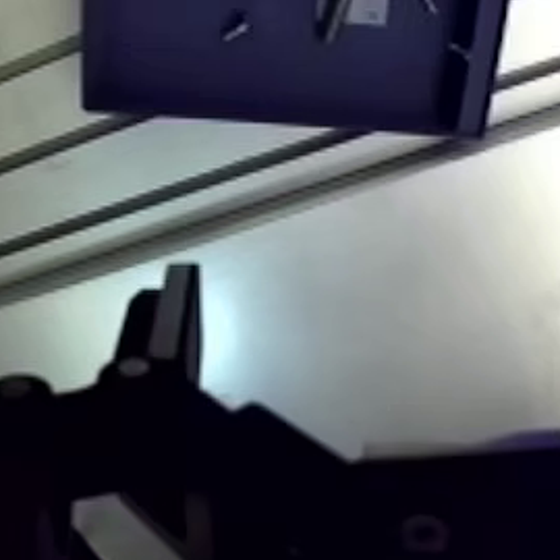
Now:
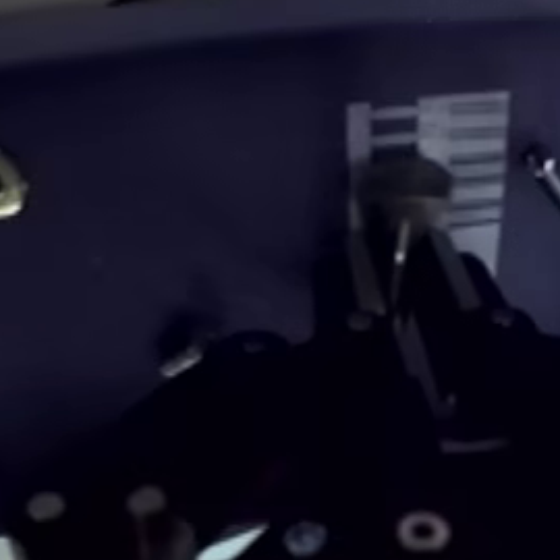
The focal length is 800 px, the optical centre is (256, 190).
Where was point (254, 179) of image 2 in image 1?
out of view
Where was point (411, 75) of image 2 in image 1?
out of view
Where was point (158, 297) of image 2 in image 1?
[232, 2]
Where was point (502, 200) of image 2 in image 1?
out of view
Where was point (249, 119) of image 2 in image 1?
out of view
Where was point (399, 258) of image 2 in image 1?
out of view
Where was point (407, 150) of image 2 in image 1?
out of view
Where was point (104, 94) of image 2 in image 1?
out of view
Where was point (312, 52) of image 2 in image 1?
out of view
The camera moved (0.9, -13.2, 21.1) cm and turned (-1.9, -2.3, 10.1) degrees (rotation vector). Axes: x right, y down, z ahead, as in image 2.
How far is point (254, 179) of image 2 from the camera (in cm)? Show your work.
Same point in image 1: out of view, so can't triangulate
Depth ≈ 17.2 cm
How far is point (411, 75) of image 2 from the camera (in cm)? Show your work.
Same point in image 1: out of view, so can't triangulate
Depth ≈ 16.2 cm
